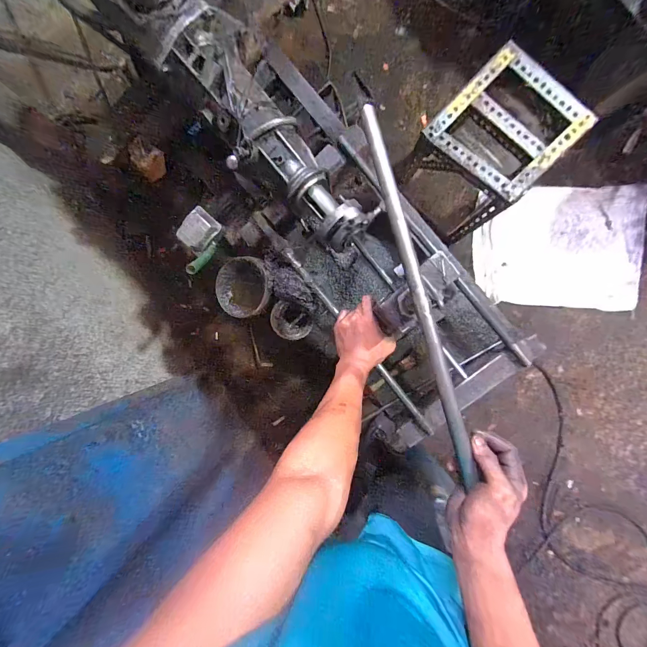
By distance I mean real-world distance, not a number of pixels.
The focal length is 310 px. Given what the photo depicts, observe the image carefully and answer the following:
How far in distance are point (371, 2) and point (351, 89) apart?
1.697 feet

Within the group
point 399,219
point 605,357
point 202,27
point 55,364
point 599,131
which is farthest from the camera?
point 605,357

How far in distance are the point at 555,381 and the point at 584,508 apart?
51.6 cm

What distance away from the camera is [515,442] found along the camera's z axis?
1231mm

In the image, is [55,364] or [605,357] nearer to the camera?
[55,364]

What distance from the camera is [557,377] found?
1.185 meters

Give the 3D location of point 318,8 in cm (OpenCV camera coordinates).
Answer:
(-2.1, -122.0, 120.0)

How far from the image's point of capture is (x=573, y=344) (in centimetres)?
116.4

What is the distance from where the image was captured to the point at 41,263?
0.941 meters

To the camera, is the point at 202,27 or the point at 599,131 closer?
the point at 202,27

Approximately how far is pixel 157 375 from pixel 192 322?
33.2 centimetres

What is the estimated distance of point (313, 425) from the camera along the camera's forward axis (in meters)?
0.379

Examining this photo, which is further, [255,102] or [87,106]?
[87,106]

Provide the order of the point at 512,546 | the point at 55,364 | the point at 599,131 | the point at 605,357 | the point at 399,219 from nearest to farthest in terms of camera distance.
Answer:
the point at 399,219
the point at 55,364
the point at 599,131
the point at 605,357
the point at 512,546

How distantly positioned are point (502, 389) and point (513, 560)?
72.9 cm

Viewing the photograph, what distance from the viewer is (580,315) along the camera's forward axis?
1.160 meters

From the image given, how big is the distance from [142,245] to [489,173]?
1293 mm

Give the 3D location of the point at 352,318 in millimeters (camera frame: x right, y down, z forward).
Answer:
(49, -8, 523)

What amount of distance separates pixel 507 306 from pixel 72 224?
1.675 metres

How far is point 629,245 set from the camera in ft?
3.722

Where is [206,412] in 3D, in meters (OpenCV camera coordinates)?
(-0.438, 0.332, 1.157)

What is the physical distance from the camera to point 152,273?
4.288ft

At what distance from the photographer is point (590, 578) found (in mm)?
1212
